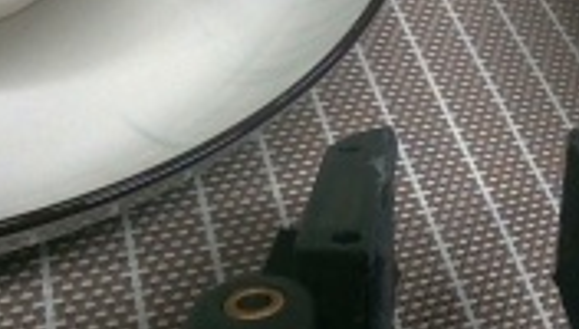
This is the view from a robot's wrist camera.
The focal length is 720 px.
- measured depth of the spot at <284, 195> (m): 0.129
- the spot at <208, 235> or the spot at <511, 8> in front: spot at <208, 235>
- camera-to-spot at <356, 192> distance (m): 0.081
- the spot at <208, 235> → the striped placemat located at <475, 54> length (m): 0.072
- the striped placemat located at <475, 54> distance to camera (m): 0.155
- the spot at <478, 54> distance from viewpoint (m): 0.155
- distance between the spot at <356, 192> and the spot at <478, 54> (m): 0.086
